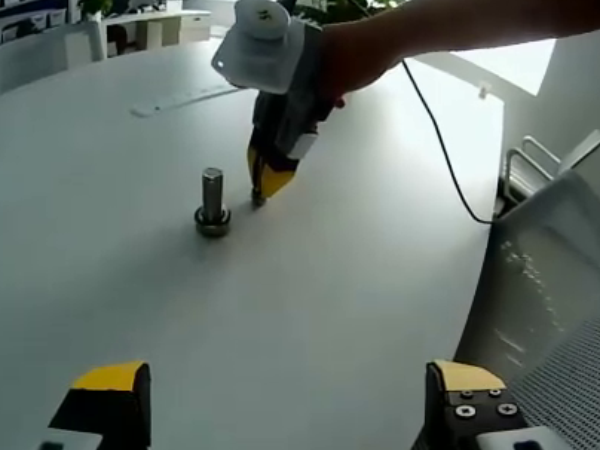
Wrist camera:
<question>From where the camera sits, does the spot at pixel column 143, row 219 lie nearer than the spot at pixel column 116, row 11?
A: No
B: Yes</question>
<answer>B</answer>
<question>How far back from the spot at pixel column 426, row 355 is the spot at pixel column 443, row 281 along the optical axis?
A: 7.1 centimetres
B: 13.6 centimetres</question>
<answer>A</answer>
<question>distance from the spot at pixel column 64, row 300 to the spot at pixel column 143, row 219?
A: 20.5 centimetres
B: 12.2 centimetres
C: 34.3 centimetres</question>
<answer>B</answer>
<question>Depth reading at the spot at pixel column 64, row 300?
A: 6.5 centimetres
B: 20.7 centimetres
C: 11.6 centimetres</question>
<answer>B</answer>
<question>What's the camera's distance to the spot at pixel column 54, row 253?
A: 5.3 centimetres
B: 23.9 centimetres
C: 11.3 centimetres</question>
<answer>B</answer>
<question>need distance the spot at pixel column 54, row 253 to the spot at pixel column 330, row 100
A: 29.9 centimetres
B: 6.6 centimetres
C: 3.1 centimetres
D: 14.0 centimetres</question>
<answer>A</answer>
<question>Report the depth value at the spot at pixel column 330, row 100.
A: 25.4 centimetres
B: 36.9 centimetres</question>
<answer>A</answer>
